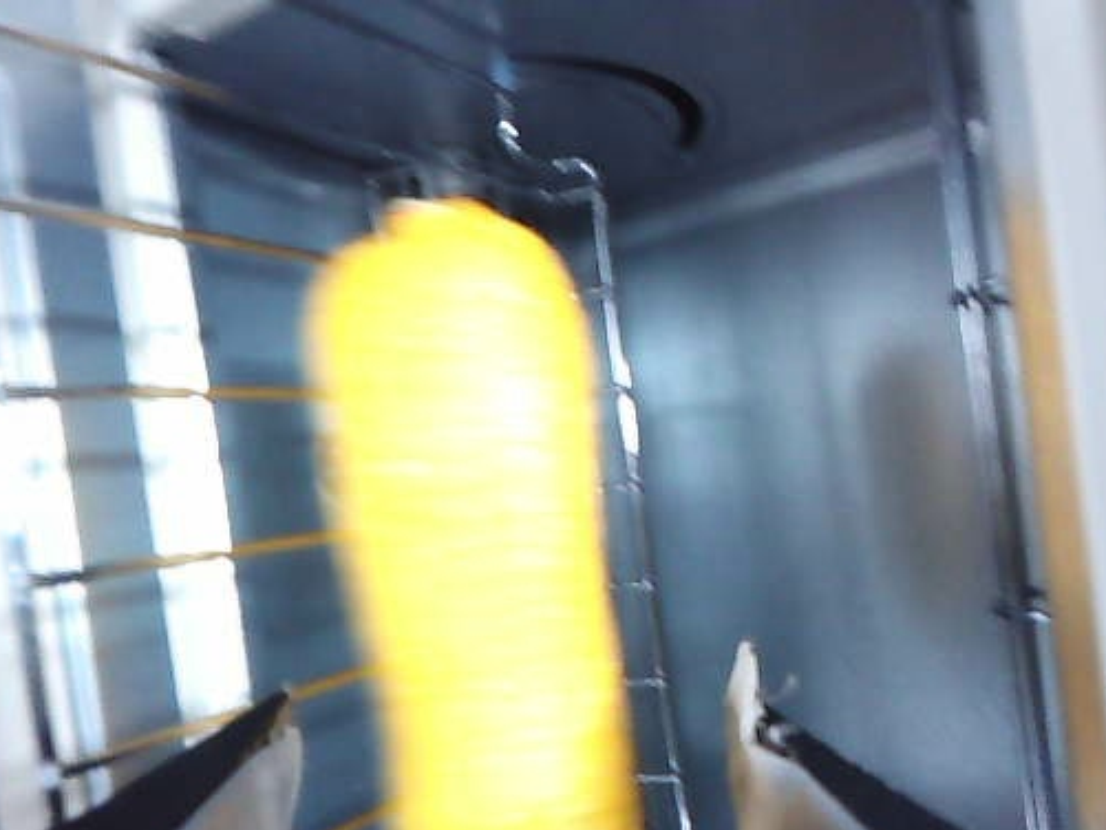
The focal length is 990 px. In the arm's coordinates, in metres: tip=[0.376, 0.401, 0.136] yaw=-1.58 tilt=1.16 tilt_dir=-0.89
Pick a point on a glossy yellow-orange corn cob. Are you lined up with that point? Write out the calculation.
Glossy yellow-orange corn cob: at (471, 599)
Going straight down, the gripper lands at: (520, 718)
Offset right in the picture ≈ 0.000 m
Offset up in the picture ≈ 0.016 m
Picture right, in the arm's axes = (cos(yaw), sin(yaw)) = (cos(-1.58), sin(-1.58)) = (-0.009, -1.000)
Picture up, in the arm's axes = (-sin(yaw), cos(yaw)) = (1.000, -0.009)
Move = offset right × picture right + offset up × picture up = 0.000 × (-0.009, -1.000) + 0.016 × (1.000, -0.009) = (0.016, 0.000) m
Goal = tip + move = (0.376, 0.401) + (0.016, 0.000) = (0.392, 0.401) m
Length of the move = √(0.016² + 0.000²) = 0.016 m
Lined up (within 0.02 m)? 0.016 < 0.02, so yes
